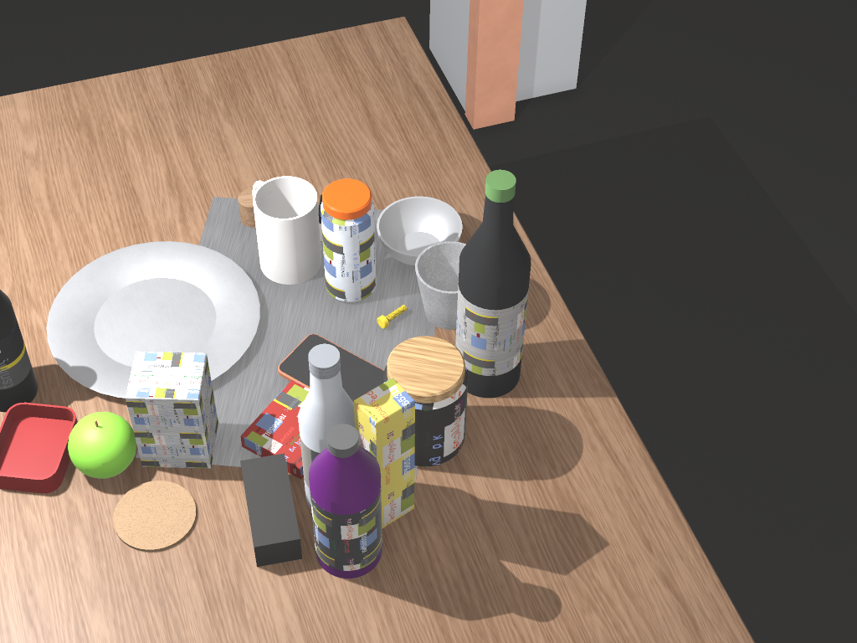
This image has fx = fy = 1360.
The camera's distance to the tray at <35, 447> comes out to 1.5 meters.
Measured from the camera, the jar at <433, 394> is 1.4 meters away.
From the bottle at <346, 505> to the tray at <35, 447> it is 0.4 meters.
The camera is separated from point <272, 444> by 1.5 meters.
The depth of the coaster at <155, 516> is 1.4 meters.
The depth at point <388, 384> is 1.3 meters.
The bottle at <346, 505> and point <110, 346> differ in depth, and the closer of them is the bottle at <346, 505>.
